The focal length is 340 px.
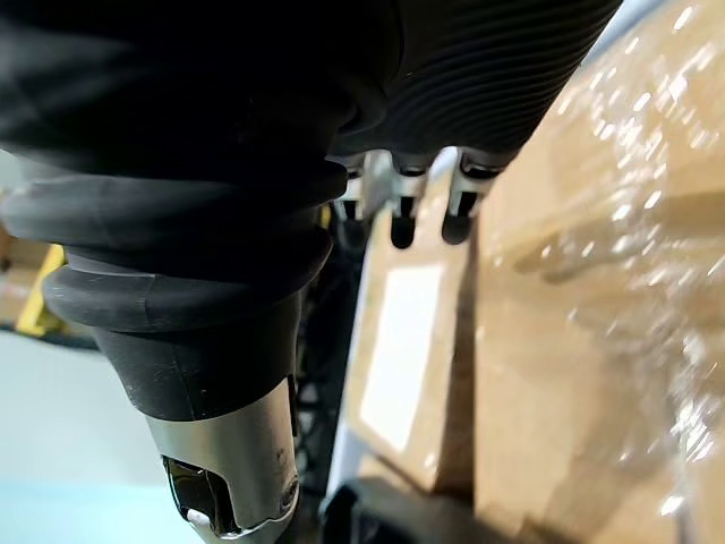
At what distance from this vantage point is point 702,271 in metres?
0.14

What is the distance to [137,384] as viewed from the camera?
73mm

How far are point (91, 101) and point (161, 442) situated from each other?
0.07 metres

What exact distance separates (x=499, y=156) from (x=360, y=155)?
0.152 feet

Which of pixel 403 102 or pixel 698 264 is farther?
pixel 698 264

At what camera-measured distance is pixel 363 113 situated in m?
0.07

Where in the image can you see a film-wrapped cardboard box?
[588,339]

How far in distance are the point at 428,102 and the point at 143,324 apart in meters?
0.08

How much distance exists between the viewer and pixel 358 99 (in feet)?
0.20

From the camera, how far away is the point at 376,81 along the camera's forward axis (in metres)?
0.06

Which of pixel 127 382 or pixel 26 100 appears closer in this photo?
pixel 26 100

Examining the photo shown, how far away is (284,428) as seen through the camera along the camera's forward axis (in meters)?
0.10

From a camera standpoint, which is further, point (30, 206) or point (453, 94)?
point (453, 94)

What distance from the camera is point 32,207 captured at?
0.05m

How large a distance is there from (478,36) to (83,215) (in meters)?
0.07

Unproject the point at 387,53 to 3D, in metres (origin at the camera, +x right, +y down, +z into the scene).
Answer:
(0.006, -0.040, 0.059)

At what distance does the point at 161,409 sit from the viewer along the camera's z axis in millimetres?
76

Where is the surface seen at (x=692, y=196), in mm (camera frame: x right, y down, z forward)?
(144, -38, 143)
